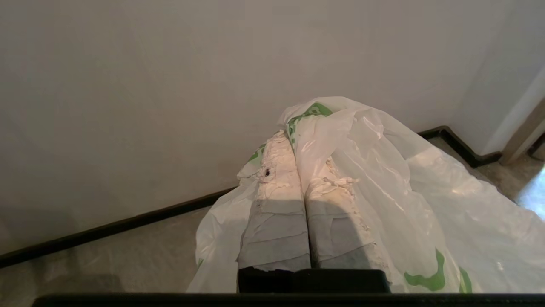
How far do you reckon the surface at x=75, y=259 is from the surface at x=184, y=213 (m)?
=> 0.332 meters.
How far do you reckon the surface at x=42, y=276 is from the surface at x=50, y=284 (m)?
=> 0.043 meters.
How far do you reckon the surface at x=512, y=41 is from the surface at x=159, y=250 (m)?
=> 1.208 meters.
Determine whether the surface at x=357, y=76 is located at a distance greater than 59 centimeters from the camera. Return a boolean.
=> True
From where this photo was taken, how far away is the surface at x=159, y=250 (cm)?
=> 82.1 centimeters.
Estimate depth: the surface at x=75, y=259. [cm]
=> 81.6 centimeters.
